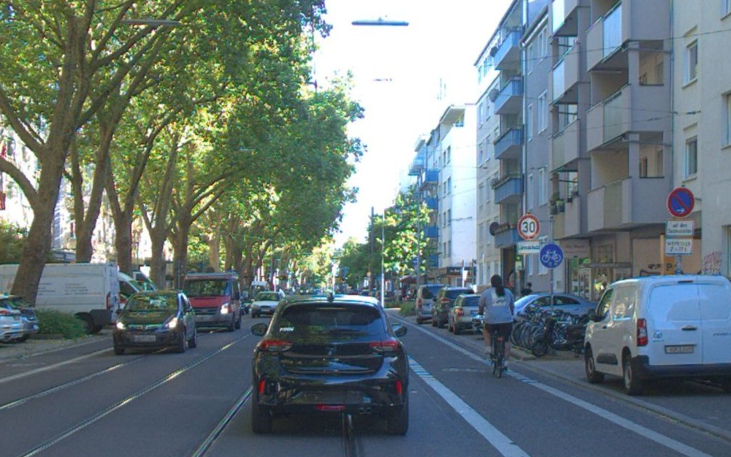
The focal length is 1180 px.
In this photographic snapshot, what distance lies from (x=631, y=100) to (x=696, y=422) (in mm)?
24387

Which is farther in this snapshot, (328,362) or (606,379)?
(606,379)

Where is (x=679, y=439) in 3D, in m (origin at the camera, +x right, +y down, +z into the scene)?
(3.37, 2.16, 12.53)

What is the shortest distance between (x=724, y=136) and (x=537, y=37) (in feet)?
97.5

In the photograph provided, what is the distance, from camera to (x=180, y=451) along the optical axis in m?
11.3

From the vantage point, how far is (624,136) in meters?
38.3

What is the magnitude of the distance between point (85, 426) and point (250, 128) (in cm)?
5019

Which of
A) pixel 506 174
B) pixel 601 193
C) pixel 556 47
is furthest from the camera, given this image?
pixel 506 174

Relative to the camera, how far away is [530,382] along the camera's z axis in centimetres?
2052

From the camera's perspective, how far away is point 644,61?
41400 mm

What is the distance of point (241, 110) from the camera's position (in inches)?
2351

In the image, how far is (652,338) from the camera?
703 inches

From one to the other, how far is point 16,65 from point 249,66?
1007cm

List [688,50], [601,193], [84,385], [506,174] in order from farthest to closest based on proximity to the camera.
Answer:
1. [506,174]
2. [601,193]
3. [688,50]
4. [84,385]

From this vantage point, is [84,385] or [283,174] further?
[283,174]

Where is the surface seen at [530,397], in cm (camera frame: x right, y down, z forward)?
(243, 237, 1722)

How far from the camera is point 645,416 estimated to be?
1509 centimetres

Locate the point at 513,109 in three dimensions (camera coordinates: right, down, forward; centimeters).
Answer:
(918, -708, 7380)

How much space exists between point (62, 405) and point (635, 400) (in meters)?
8.27

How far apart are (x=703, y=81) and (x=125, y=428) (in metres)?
25.3

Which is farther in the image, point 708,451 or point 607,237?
point 607,237

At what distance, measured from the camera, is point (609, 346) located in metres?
20.0

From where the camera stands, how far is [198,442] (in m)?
11.9
